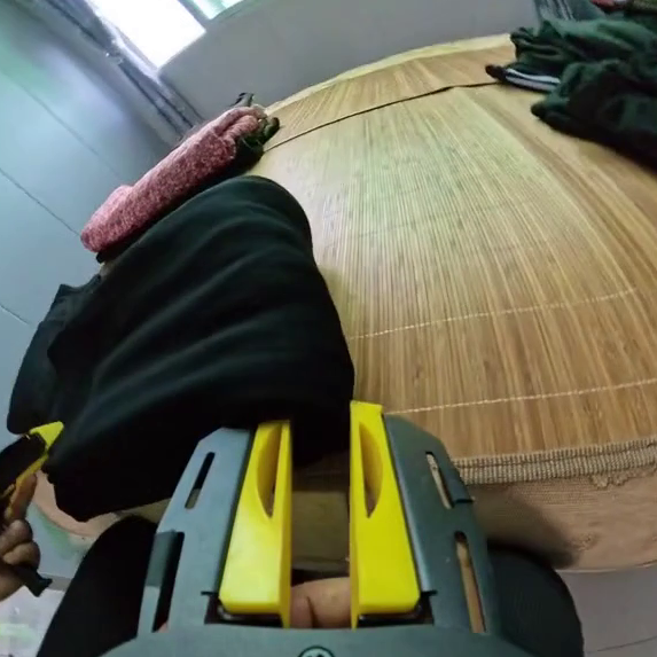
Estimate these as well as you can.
Quick one: how much further out is the spot at x=333, y=261 than the spot at x=458, y=323 in inches? Reply in plain English.
It's 4.1 inches farther away.
Quick one: how much further out is the spot at x=419, y=151 than the spot at x=250, y=571 in inches? Reply in plain English.
It's 13.6 inches farther away.
Quick one: how much further out is the spot at x=407, y=216 than the spot at x=562, y=349 in inches? Reply in plain English.
It's 5.8 inches farther away.
How far does the spot at x=167, y=179 lie from the point of view of this shot in inches? Reply in plain English.
It's roughly 27.0 inches from the lens.
How far is the spot at x=167, y=179 to the spot at x=419, y=151 in inches? Reply in plain English.
Straight line: 22.7 inches.
